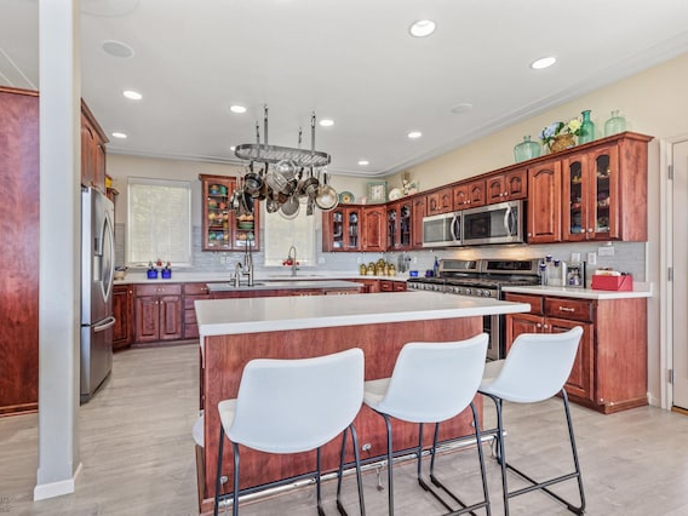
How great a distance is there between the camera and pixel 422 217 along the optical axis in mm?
5666

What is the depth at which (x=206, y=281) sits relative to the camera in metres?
5.28

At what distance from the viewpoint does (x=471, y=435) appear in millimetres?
2116

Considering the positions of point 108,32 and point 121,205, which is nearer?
point 108,32

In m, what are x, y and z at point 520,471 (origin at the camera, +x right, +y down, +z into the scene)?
(0.96, 1.17, 2.10)

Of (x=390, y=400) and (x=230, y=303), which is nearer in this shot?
(x=390, y=400)

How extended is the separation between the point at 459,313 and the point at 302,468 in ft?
3.74

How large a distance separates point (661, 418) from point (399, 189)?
15.0ft

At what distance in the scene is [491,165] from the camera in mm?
4763

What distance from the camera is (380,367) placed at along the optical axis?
210 centimetres

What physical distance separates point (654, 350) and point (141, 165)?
636cm

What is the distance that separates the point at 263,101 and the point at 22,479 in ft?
11.1

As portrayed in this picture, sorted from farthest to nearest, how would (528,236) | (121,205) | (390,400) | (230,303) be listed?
(121,205) > (528,236) > (230,303) > (390,400)

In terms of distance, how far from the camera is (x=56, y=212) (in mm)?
1790

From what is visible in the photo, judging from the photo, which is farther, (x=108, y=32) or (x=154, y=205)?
(x=154, y=205)

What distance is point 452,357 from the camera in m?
1.51

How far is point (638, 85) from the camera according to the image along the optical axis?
129 inches

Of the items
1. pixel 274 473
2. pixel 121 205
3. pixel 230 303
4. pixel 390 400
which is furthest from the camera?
pixel 121 205

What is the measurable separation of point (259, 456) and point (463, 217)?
3851 mm

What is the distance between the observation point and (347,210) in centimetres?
663

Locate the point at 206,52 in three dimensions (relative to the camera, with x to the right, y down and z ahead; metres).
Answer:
(-1.06, -1.57, 2.82)

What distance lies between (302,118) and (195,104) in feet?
3.66

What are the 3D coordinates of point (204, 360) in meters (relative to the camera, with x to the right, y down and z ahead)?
(-0.67, 0.49, 1.75)
